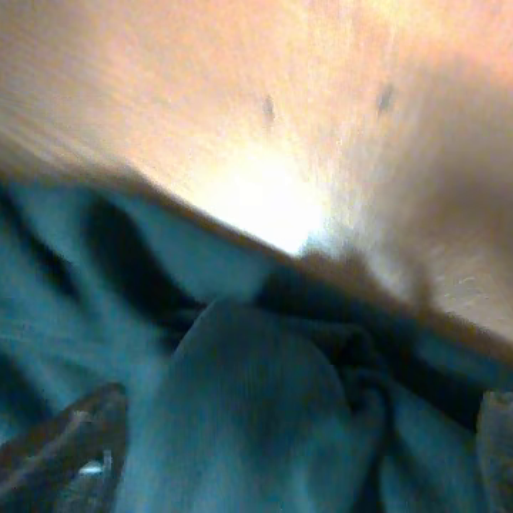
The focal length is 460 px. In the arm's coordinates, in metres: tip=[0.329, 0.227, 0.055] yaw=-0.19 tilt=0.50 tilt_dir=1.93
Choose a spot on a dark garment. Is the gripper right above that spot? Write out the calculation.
Dark garment: pixel (40, 292)
Going straight down, the gripper lands at: (336, 382)
Offset right in the picture ≈ -0.103 m
Offset up in the picture ≈ 0.021 m
Picture right, in the arm's axes = (cos(yaw), sin(yaw)) = (cos(-0.19), sin(-0.19)) = (0.982, -0.189)
Picture up, in the arm's axes = (-sin(yaw), cos(yaw)) = (0.189, 0.982)
Move = offset right × picture right + offset up × picture up = -0.103 × (0.982, -0.189) + 0.021 × (0.189, 0.982) = (-0.097, 0.040) m
Target = tip + move = (0.329, 0.227) + (-0.097, 0.040) = (0.232, 0.267) m
Distance to move = √((-0.097)² + 0.040²) = 0.105 m
Lined up (within 0.02 m)? 0.105 ≥ 0.02, so no
